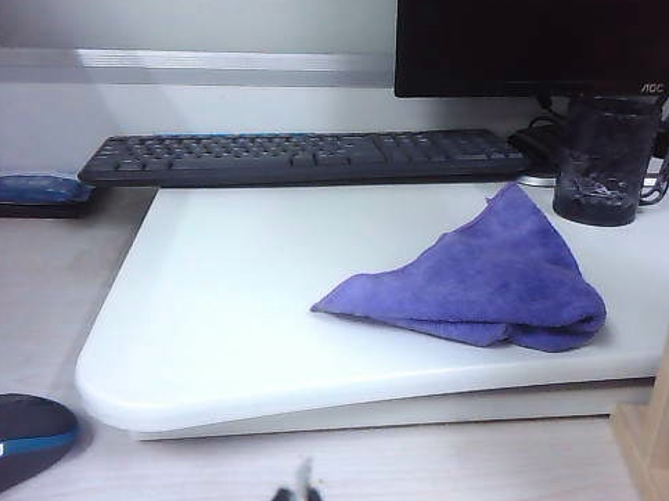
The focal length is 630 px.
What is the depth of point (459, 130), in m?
0.74
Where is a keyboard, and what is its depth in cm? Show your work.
Position in the image: (302, 155)
Edge pixels: (84, 164), (525, 155)
Span in the image = √((525 - 84)² + (164 - 155)²) = 441 px
Actual span ≈ 43.4 cm
Distance from the camera = focal length × actual span / span in the image = 630 × 43.4 / 441 = 62.0 cm
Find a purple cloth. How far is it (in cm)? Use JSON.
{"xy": [482, 278], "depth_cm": 38.3}
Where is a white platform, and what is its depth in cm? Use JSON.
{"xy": [226, 325], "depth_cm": 38.1}
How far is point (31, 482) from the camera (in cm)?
33.3
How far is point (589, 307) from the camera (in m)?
0.36
